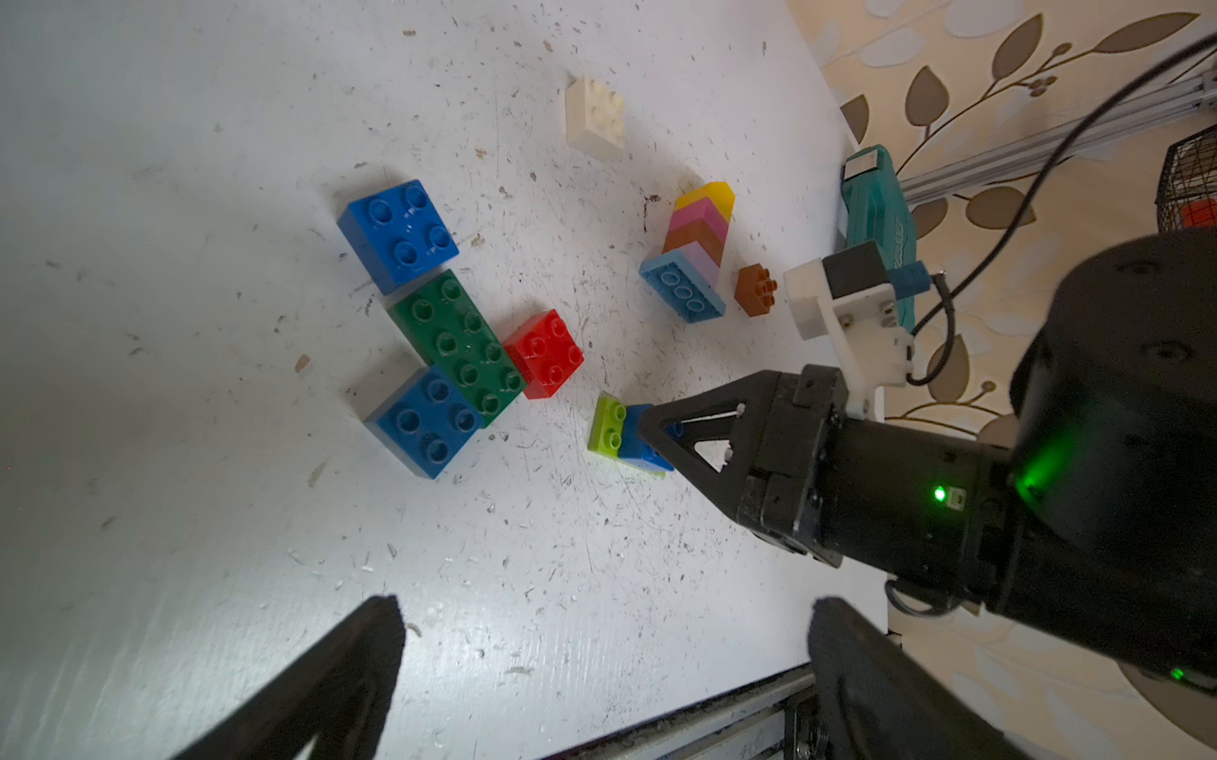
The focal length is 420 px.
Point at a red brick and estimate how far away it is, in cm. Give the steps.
Position in the image: (544, 352)
Edges: (524, 323), (561, 386)
Span in the image = sqrt((561 - 524)^2 + (386 - 323)^2) = 73 px
Physical span: about 3.4 cm
Depth = focal length * physical span / span in the image = 420 * 3.4 / 73 = 19.6 cm
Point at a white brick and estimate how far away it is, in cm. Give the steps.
Position in the image: (594, 119)
Edges: (565, 120), (623, 118)
Span in the image = sqrt((623 - 565)^2 + (120 - 118)^2) = 58 px
Physical span: about 3.5 cm
Depth = focal length * physical span / span in the image = 420 * 3.5 / 58 = 25.3 cm
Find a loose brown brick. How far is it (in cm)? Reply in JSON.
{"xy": [756, 290], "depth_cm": 37.5}
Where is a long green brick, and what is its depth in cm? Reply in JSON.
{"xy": [458, 346], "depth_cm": 18.9}
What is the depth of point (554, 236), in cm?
24.4
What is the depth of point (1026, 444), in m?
0.123
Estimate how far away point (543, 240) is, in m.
0.239
